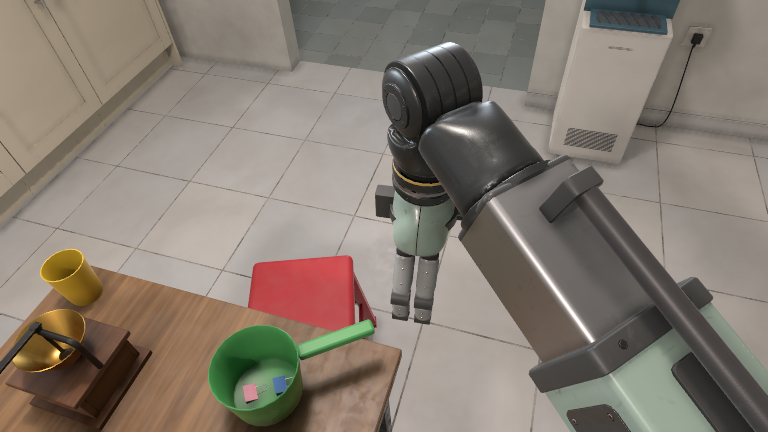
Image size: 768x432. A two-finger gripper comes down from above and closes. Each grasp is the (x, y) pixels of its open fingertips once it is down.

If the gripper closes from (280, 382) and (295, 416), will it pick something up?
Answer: Yes

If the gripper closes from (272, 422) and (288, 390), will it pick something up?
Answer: No

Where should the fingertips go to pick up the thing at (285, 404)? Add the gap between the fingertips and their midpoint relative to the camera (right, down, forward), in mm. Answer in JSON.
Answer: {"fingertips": [[273, 392], [288, 420]], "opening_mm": 50, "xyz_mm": [-152, 280, 731]}

